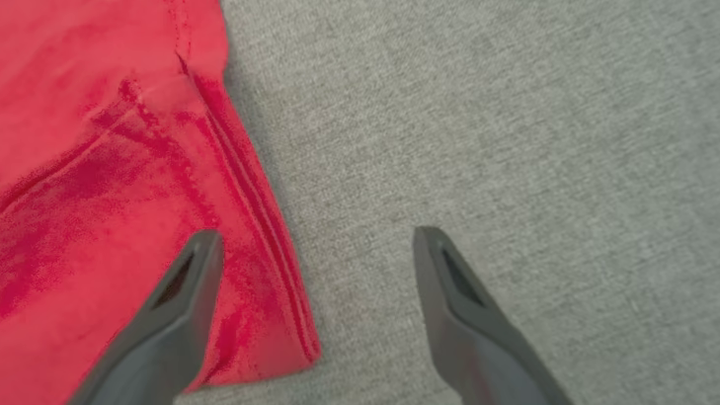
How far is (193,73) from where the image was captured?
13.9cm

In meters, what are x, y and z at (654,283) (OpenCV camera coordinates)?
(0.062, 0.017, 0.111)

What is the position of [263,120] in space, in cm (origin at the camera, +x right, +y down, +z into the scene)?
(-2.8, -2.4, 14.1)

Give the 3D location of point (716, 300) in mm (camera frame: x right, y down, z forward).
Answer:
(73, 20, 108)

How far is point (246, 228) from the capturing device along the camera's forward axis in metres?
0.123

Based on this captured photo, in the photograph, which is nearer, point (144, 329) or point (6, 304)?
point (144, 329)

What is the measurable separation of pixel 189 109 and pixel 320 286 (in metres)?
0.059

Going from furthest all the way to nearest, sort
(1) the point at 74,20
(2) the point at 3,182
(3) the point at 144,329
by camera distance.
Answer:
(1) the point at 74,20 > (2) the point at 3,182 > (3) the point at 144,329

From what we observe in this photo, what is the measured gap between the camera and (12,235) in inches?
5.19

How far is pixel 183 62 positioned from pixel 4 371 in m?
0.104

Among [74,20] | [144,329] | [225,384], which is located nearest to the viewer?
[144,329]

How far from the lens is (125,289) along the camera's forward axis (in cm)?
12.8

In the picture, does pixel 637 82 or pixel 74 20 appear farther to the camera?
pixel 74 20

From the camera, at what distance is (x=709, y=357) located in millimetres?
106

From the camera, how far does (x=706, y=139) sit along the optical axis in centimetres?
11.8

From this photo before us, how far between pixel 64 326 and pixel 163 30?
0.099m

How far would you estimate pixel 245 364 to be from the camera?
116 millimetres

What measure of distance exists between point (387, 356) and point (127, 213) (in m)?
0.081

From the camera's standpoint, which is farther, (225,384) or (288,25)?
(288,25)

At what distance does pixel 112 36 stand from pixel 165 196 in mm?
72

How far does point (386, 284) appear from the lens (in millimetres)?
120

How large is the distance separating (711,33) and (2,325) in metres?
0.205

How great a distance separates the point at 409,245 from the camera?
12.2 cm
